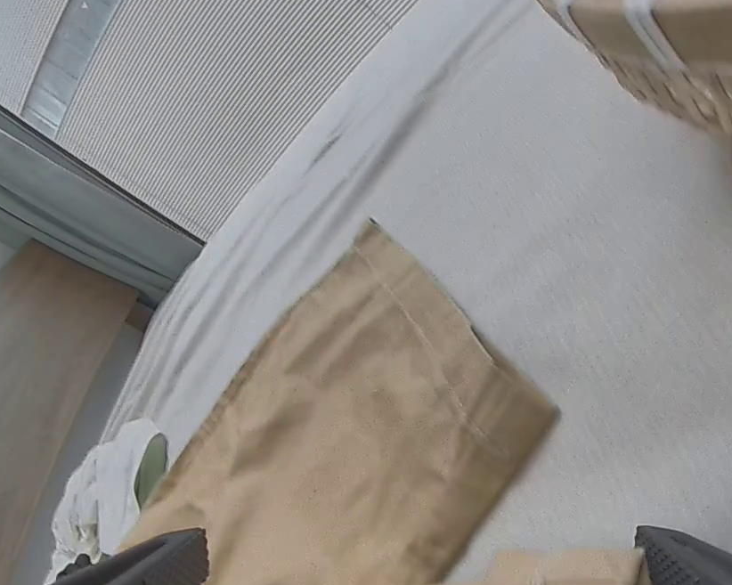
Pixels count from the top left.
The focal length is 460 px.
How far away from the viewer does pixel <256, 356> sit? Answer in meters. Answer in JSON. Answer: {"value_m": 0.369}
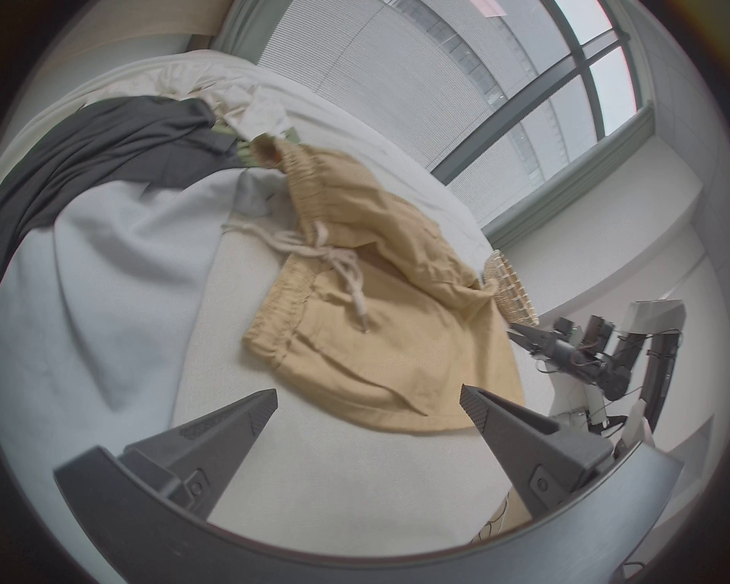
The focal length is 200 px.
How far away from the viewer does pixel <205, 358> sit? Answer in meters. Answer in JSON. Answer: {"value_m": 0.099}
